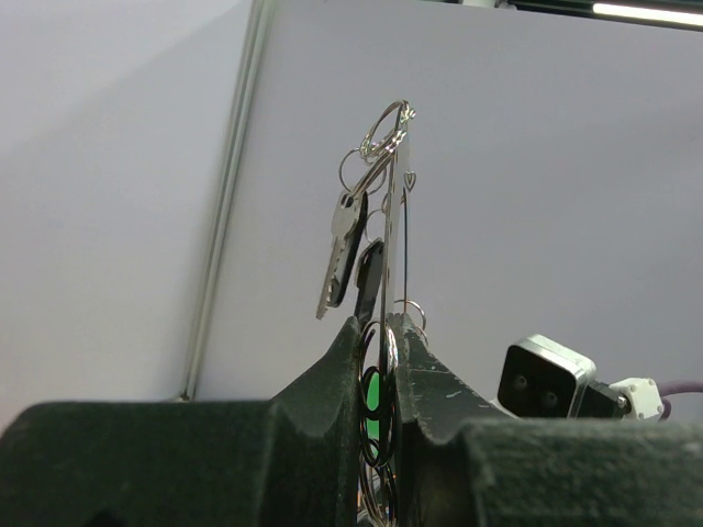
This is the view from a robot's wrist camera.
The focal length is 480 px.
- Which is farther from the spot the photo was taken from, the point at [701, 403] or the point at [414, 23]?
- The point at [414, 23].
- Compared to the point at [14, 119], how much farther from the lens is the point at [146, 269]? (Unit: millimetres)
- About 278 mm.
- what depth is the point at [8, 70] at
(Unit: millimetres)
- About 645 mm.
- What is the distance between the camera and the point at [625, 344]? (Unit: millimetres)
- About 769 mm.
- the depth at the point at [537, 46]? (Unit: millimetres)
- About 787 mm.
